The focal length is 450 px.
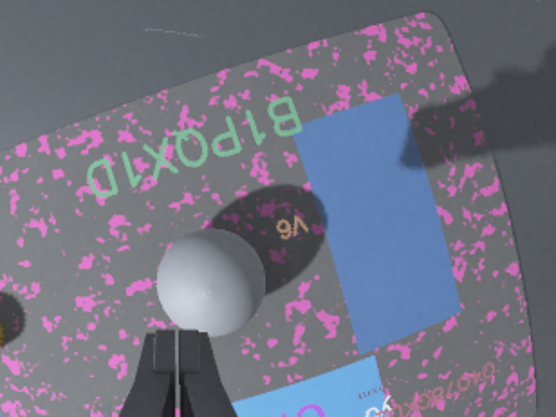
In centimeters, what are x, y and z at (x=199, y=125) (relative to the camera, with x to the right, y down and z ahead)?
(-4.1, -4.4, 23.3)

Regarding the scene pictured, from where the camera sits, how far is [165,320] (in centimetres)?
23.2

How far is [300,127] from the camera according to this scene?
0.786ft

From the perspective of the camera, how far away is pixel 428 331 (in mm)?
250

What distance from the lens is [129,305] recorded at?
0.755 ft

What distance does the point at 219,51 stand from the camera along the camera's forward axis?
0.776 ft

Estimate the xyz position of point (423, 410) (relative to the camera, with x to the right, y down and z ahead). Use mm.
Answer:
(93, 122, 251)

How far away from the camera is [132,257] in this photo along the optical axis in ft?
0.755

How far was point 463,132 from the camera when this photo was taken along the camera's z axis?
0.823 ft

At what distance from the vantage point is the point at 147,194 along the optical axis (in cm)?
23.1

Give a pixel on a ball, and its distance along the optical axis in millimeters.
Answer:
(212,282), 185 millimeters
